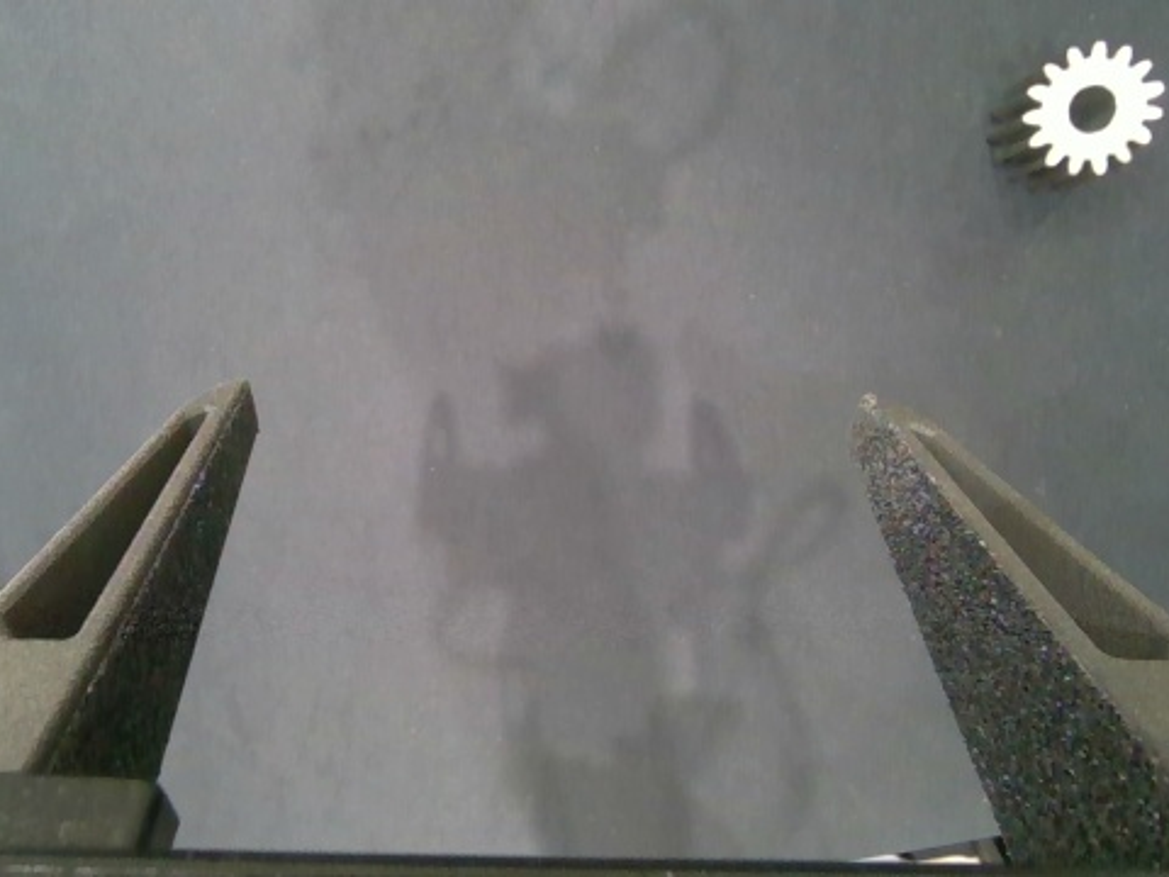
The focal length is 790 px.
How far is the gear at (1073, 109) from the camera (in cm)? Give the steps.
Physical size ≈ 3.9 cm
Endpoints: (1042, 77), (1123, 162)
Size in the image = sqrt((1123 - 1042)^2 + (162 - 77)^2) = 117 px
Distance = focal length * physical size / size in the image = 790 * 3.9 / 117 = 26.3 cm
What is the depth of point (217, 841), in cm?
36.8
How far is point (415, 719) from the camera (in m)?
0.348
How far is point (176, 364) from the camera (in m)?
0.333
